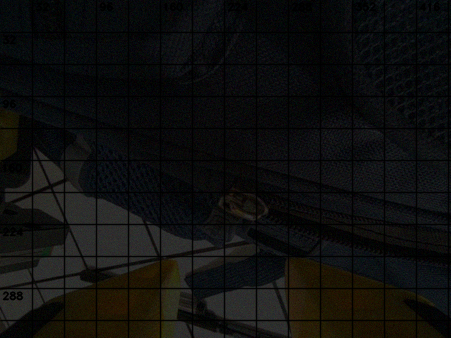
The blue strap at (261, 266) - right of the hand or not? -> Yes
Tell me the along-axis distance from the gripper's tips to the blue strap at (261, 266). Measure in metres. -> The remaining forward travel before the fingers are even with the blue strap at (261, 266) is 0.092 meters.
